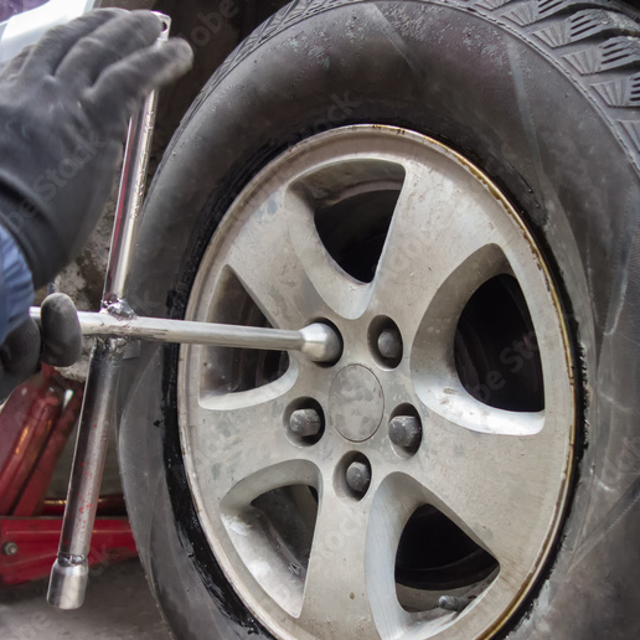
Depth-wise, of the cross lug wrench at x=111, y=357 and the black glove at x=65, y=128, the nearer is the black glove.
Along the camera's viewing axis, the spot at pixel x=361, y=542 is 96.5 centimeters out.
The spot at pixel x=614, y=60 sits 82.7 centimeters from the camera.
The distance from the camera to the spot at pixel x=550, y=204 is 85.4 centimeters.
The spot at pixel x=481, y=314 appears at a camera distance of 107.2 centimeters.
